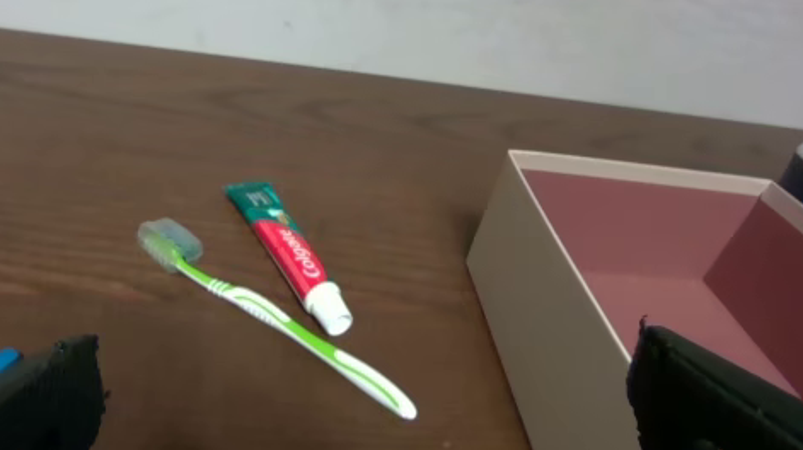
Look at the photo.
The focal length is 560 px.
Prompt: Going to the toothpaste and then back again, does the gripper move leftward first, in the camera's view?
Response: yes

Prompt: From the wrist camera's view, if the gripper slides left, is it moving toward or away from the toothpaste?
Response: toward

